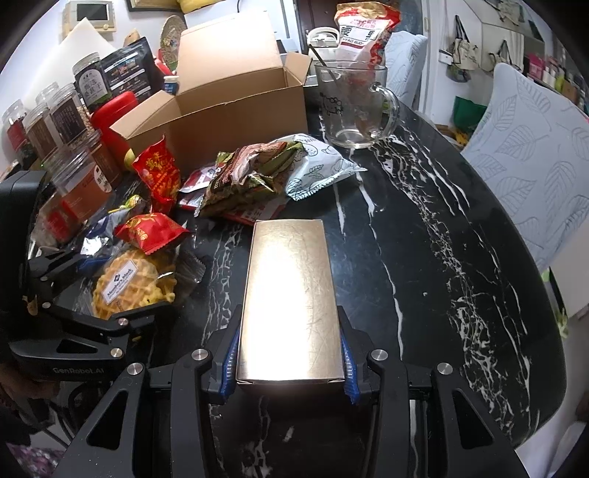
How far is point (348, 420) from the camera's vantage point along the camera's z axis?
0.10 meters

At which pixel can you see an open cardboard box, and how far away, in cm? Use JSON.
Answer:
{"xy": [236, 103], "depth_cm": 20.5}

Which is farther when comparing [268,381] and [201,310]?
[201,310]

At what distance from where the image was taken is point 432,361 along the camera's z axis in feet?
0.36

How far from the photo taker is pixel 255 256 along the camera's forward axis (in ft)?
0.39

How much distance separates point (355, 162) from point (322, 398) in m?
0.24

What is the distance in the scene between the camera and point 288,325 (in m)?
0.09

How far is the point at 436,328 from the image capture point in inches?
4.85

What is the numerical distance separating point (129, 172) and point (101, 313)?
341 millimetres

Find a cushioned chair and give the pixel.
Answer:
[534,154]

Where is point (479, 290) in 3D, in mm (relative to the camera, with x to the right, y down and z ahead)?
(150, 31, 131)

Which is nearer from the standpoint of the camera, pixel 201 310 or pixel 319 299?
pixel 319 299

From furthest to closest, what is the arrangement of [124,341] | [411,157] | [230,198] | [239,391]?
[411,157]
[230,198]
[239,391]
[124,341]

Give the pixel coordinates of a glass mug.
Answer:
[353,107]

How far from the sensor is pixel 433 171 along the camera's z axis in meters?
0.22

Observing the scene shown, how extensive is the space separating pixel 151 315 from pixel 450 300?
0.682 ft

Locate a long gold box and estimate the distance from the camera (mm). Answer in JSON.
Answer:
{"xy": [291, 294], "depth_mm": 102}

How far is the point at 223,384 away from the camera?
0.06m

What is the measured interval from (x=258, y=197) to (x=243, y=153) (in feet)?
0.14

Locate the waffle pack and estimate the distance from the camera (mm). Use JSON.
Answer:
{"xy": [129, 283], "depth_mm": 140}

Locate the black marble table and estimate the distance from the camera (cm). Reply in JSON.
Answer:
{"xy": [423, 239], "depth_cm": 16.7}

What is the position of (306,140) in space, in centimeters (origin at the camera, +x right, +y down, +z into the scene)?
(1.5, -10.6, 20.0)

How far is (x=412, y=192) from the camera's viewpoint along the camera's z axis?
0.663 feet
